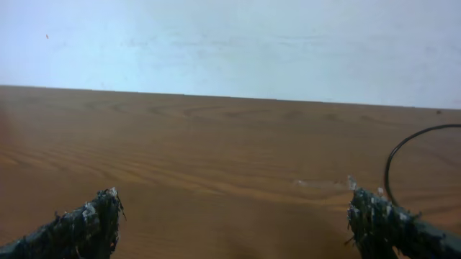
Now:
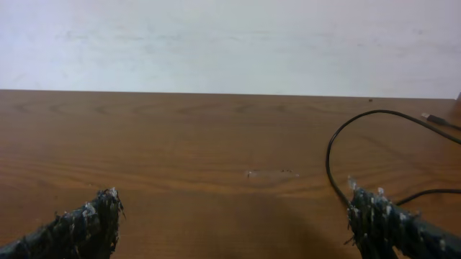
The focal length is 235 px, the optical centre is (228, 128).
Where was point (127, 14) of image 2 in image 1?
[184, 21]
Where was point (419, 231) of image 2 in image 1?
on the gripper
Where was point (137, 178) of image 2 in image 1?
[188, 177]
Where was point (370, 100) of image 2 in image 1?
[438, 112]
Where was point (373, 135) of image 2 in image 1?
[442, 152]
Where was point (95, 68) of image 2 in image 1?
[152, 71]
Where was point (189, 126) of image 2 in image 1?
[237, 130]
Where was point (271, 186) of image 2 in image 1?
[322, 198]
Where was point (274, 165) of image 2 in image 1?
[325, 176]
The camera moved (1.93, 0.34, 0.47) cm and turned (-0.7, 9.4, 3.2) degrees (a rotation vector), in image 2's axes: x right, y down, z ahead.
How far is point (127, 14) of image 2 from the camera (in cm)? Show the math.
In image 1: (184, 21)
Lens distortion: small
Corrected for the turn = (184, 21) rotated by (0.7, -9.4, -3.2) degrees = (136, 16)
Shift in x = 136 - 127 = 9 px, too small to triangulate
Depth by eye: about 53.3 cm
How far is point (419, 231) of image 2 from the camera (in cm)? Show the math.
In image 1: it moves with the camera, so can't triangulate
Depth by eye: about 6.1 cm
